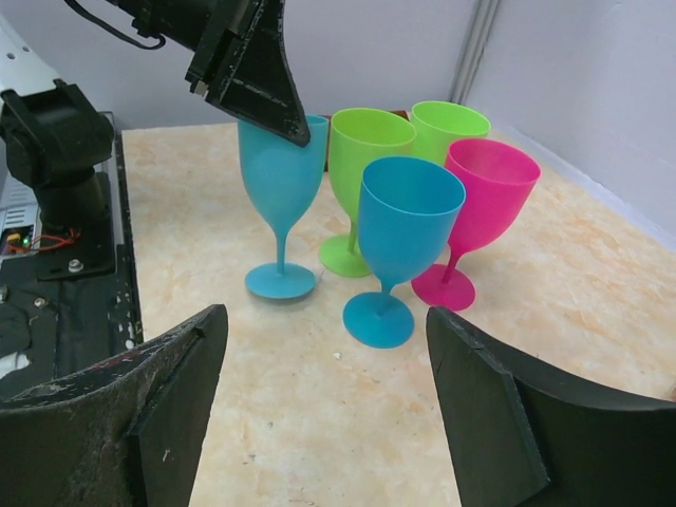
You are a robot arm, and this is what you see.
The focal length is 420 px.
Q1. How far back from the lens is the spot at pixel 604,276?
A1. It's 21.0 in away.

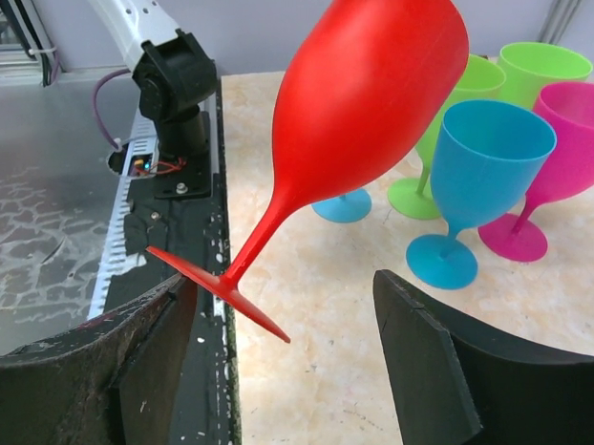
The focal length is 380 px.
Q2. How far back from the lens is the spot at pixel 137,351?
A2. It's 3.5 in away.

